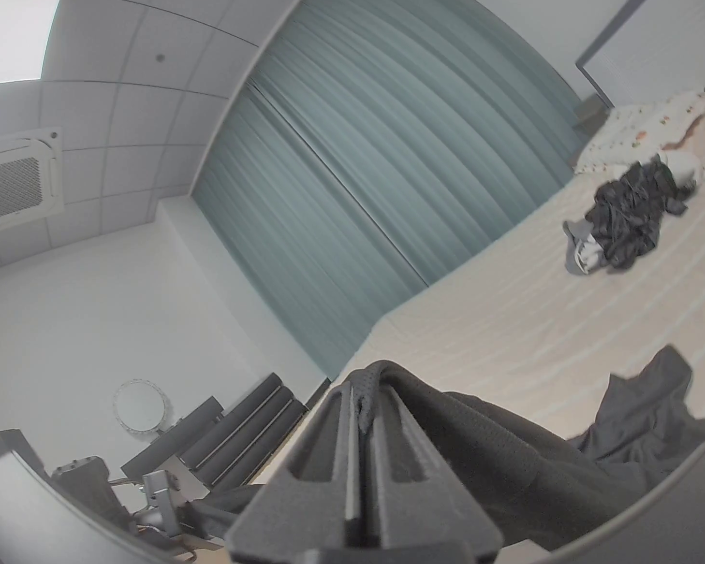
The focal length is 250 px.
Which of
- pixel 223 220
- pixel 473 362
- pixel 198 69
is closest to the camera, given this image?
pixel 473 362

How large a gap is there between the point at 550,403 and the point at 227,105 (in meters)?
3.103

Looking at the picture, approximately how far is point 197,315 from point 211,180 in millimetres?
1572

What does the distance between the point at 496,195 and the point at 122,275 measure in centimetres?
361.6

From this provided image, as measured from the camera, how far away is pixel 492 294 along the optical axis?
0.837m

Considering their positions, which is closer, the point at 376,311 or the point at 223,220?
the point at 376,311

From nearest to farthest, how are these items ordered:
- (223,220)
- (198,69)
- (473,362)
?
(473,362)
(198,69)
(223,220)

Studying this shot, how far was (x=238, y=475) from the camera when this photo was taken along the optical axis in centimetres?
165.2

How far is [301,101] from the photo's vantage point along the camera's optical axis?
5.811 feet

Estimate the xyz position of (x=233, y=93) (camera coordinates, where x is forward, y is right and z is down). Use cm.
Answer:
(195.5, -121.5, -186.9)

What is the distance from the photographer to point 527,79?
3.582 ft

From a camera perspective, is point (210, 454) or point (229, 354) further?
point (229, 354)

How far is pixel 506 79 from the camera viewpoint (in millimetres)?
1147

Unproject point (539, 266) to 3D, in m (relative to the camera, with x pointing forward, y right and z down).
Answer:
(0.713, 0.621, -0.040)

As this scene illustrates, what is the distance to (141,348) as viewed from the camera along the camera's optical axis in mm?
2006

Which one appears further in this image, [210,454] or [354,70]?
[210,454]

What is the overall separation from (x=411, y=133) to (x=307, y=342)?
233.4 cm

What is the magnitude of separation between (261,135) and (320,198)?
899mm

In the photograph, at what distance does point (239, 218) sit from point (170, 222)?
878mm

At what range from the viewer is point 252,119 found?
6.677ft

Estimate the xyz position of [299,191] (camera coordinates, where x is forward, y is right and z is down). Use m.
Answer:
(2.114, -0.475, -0.798)

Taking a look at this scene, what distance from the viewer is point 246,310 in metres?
2.654

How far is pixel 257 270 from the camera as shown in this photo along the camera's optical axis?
273.0 centimetres
